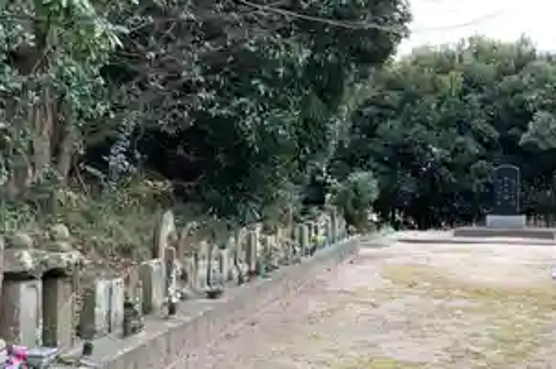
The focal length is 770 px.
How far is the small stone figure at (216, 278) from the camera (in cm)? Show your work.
Opposite edges: (217, 258), (214, 299)
Physical size ≈ 35.9 cm
Size in the image = √((217 - 214)² + (299 - 258)²) = 41 px
Distance = focal length · physical size / size in the image = 770 · 35.9 / 41 = 674.2 cm
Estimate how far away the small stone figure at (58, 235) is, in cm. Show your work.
Opposite edges: (60, 223), (60, 252)
Physical size ≈ 16.3 cm
Size in the image = 252 - 223 = 29 px
Distance = focal length · physical size / size in the image = 770 · 16.3 / 29 = 432.8 cm
